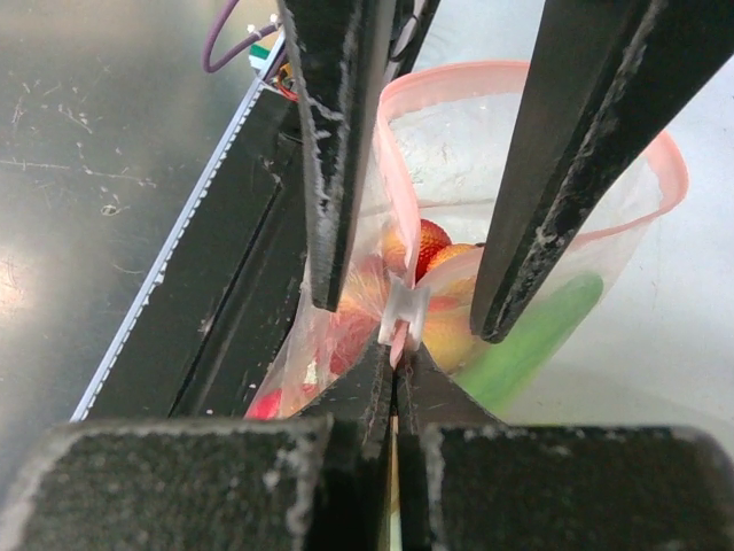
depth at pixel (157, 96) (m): 0.493
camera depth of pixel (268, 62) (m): 0.519
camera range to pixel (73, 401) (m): 0.400
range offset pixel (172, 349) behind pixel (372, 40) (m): 0.351
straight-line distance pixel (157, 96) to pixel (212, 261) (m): 0.183
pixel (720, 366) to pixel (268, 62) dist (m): 0.545
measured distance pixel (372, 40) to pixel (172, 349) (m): 0.397
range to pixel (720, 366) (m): 0.453
